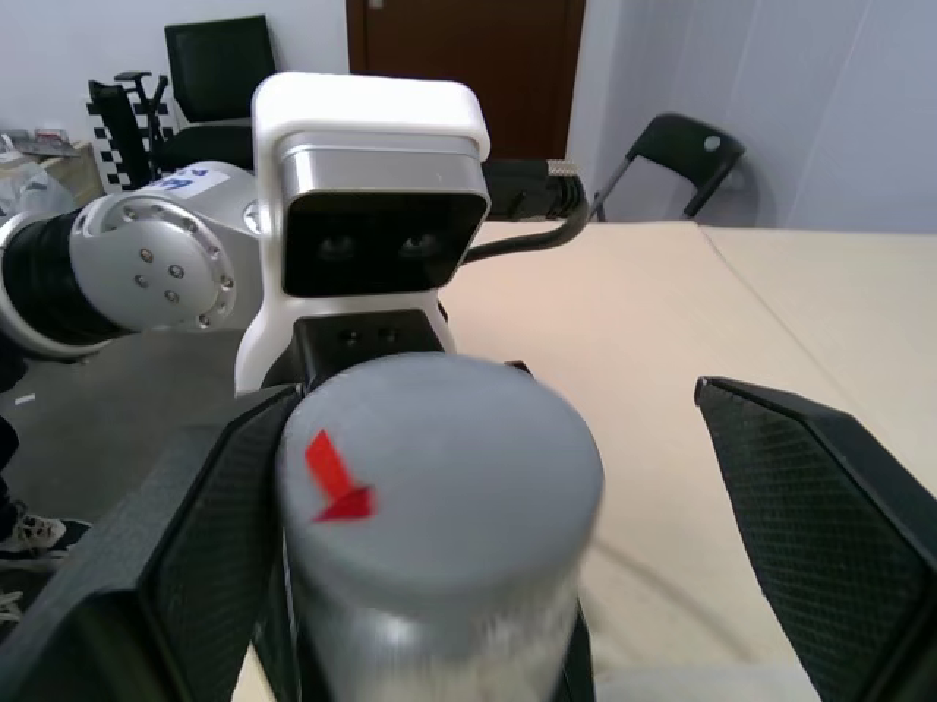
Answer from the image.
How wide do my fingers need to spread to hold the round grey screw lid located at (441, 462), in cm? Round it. ~4 centimetres
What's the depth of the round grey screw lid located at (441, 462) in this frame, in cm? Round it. ~8 centimetres
